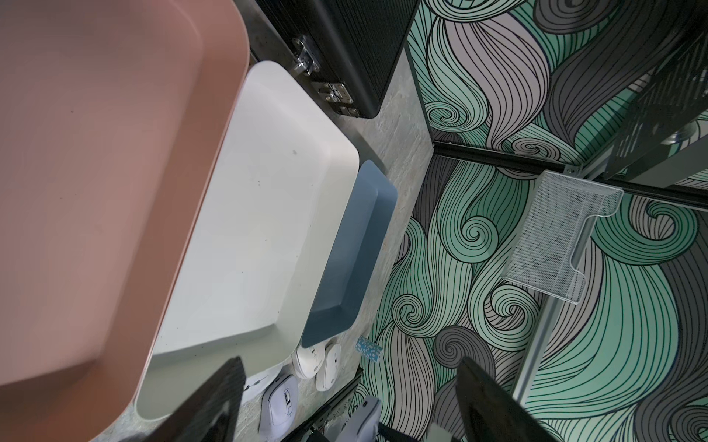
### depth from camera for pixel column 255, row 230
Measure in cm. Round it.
26 cm

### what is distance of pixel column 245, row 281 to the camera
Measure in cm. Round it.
27 cm

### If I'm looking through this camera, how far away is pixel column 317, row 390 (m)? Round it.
0.55 m

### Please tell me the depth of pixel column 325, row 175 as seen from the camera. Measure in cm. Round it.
33 cm

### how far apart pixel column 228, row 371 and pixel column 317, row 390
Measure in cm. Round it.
55 cm

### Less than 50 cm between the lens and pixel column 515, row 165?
No

